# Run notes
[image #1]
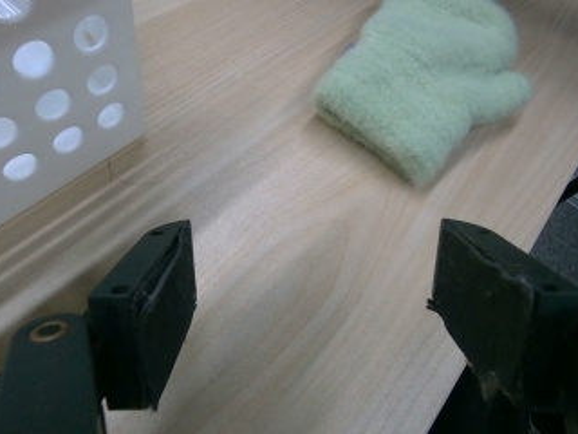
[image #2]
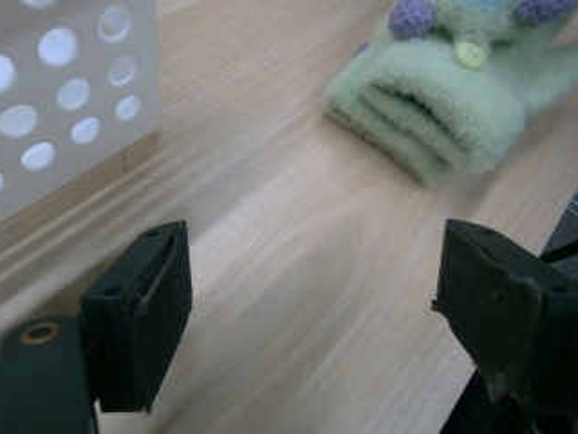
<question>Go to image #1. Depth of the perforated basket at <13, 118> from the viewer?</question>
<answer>around 3.7 inches</answer>
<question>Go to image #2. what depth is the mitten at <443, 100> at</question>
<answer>around 5.1 inches</answer>
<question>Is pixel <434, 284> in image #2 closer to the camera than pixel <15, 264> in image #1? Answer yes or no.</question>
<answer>no</answer>
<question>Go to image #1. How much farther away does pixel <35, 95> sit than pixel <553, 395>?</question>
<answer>around 1.1 inches</answer>
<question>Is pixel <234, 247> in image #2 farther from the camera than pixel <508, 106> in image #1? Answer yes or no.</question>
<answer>no</answer>
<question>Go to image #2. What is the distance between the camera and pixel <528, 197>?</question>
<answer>around 6.8 inches</answer>
